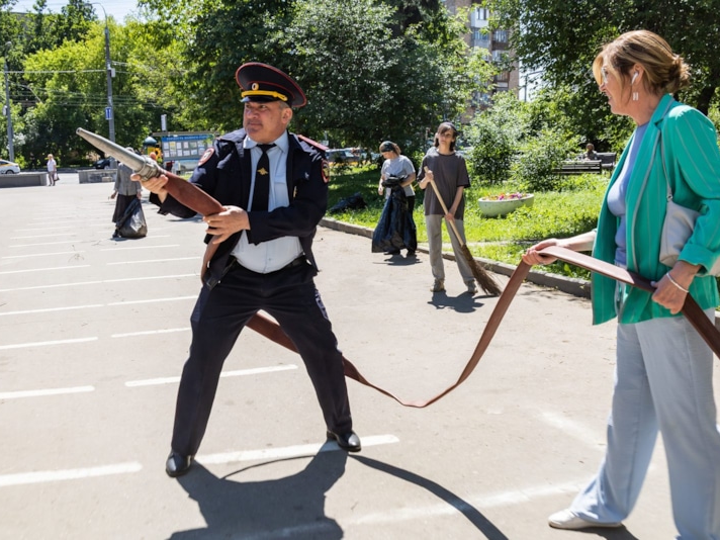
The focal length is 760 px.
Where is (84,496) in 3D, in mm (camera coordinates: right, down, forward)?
(-1339, 1099, 3702)

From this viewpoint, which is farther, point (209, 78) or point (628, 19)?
point (209, 78)

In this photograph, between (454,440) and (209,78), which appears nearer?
(454,440)

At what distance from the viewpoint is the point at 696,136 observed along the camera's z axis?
101 inches

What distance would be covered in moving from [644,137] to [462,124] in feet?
85.5

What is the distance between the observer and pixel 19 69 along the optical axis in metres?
78.9

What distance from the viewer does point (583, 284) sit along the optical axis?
27.7 feet

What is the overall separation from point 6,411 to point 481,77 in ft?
85.2

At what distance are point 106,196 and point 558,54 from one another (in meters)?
24.8

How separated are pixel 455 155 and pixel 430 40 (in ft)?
72.5

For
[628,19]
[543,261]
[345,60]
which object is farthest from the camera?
[345,60]

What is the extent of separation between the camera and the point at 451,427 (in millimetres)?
4518

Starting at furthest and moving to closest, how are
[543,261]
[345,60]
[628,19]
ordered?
[345,60] > [628,19] > [543,261]

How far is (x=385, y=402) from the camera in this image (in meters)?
5.02

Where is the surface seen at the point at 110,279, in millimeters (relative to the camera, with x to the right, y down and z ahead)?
(-3433, 132, 10480)

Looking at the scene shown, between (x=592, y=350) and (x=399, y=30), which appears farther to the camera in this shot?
(x=399, y=30)

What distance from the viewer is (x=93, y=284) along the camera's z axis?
10092 mm

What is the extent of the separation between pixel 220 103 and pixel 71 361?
19.7 meters

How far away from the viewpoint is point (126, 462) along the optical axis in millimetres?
4099

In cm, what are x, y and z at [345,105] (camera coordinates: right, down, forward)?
(-41, -463, 2129)

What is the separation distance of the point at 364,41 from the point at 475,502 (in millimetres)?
19821

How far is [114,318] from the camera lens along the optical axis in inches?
314

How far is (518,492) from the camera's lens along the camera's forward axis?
11.9ft
